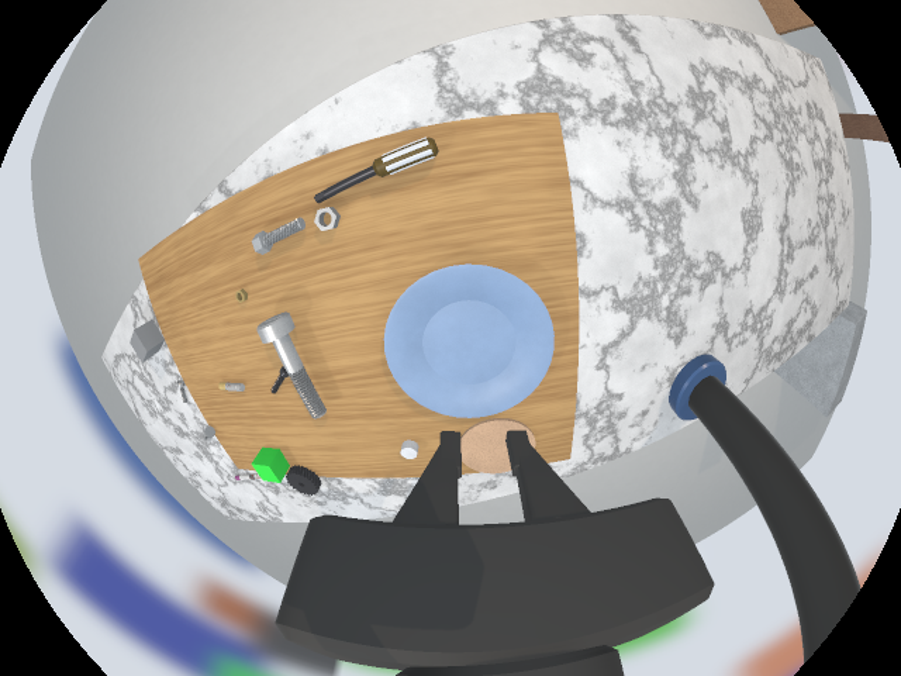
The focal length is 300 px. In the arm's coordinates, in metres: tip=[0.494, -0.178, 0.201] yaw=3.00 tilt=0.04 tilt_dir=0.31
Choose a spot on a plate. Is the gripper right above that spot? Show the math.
Plate: pixel (469, 341)
Going straight down, the gripper lands at: (475, 332)
Offset right in the image ≈ -0.005 m
Offset up in the image ≈ -0.009 m
Image right, in the arm's axes = (cos(yaw), sin(yaw)) = (cos(3.00), sin(3.00)) = (-0.990, 0.141)
Image up, in the arm's axes = (-sin(yaw), cos(yaw)) = (-0.141, -0.990)
Move = offset right · image right + offset up · image up = -0.005 · (-0.990, 0.141) + (-0.009) · (-0.141, -0.990) = (0.006, 0.008) m
Goal = tip + move = (0.494, -0.178) + (0.006, 0.008) = (0.500, -0.170) m
Distance to move = √(0.006² + 0.008²) = 0.010 m
Lined up (within 0.02 m)? 0.010 < 0.02, so yes
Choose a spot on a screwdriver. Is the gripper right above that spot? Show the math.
Screwdriver: pixel (386, 165)
Going straight down, the gripper lands at: (475, 332)
Offset right in the image ≈ -0.072 m
Offset up in the image ≈ 0.146 m
Image right, in the arm's axes = (cos(yaw), sin(yaw)) = (cos(3.00), sin(3.00)) = (-0.990, 0.141)
Image up, in the arm's axes = (-sin(yaw), cos(yaw)) = (-0.141, -0.990)
Move = offset right · image right + offset up · image up = -0.072 · (-0.990, 0.141) + 0.146 · (-0.141, -0.990) = (0.051, -0.155) m
Goal = tip + move = (0.494, -0.178) + (0.051, -0.155) = (0.545, -0.333) m
Distance to move = √(0.051² + (-0.155)²) = 0.163 m
Lined up (within 0.02 m)? 0.163 ≥ 0.02, so no
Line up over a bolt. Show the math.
Bolt: pixel (292, 359)
Going straight down, the gripper lands at: (475, 332)
Offset right in the image ≈ -0.179 m
Offset up in the image ≈ -0.024 m
Image right, in the arm's axes = (cos(yaw), sin(yaw)) = (cos(3.00), sin(3.00)) = (-0.990, 0.141)
Image up, in the arm's axes = (-sin(yaw), cos(yaw)) = (-0.141, -0.990)
Move = offset right · image right + offset up · image up = -0.179 · (-0.990, 0.141) + (-0.024) · (-0.141, -0.990) = (0.181, -0.001) m
Goal = tip + move = (0.494, -0.178) + (0.181, -0.001) = (0.675, -0.179) m
Distance to move = √(0.181² + (-0.001)²) = 0.181 m
Lined up before the move (within 0.02 m)? 0.181 ≥ 0.02, so no
